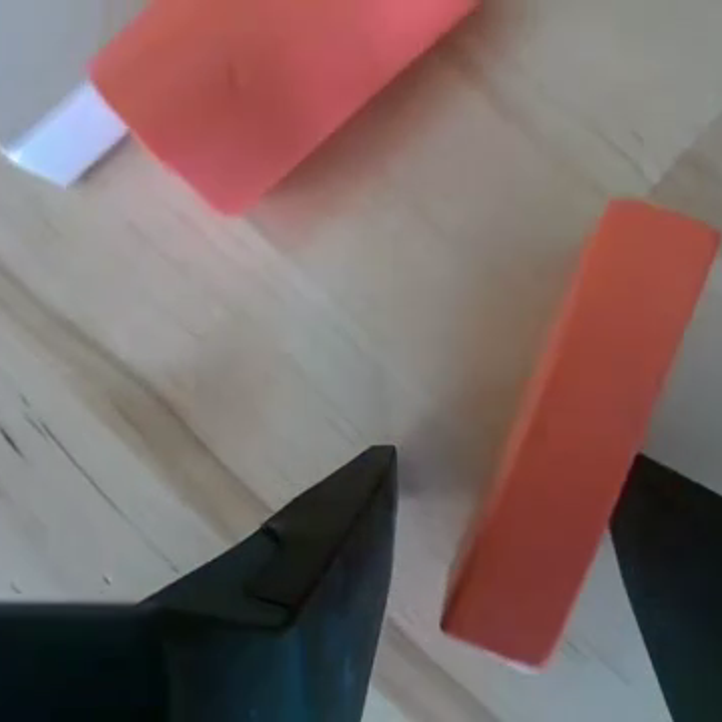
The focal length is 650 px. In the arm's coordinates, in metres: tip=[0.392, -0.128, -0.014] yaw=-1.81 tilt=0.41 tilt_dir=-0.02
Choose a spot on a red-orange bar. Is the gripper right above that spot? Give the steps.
Red-orange bar: pixel (578, 432)
Spot straight below the gripper: (515, 480)
Error right in the picture ≈ 0.008 m
Error up in the picture ≈ 0.009 m
Picture right, in the arm's axes = (cos(yaw), sin(yaw)) = (cos(-1.81), sin(-1.81)) = (-0.237, -0.972)
Picture up, in the arm's axes = (-sin(yaw), cos(yaw)) = (0.972, -0.237)
Move = error right × picture right + error up × picture up = 0.008 × (-0.237, -0.972) + 0.009 × (0.972, -0.237) = (0.007, -0.010) m
Goal = tip + move = (0.392, -0.128) + (0.007, -0.010) = (0.399, -0.138) m
Distance to move = √(0.007² + (-0.010)²) = 0.012 m
Lined up (within 0.02 m)? 0.012 < 0.02, so yes
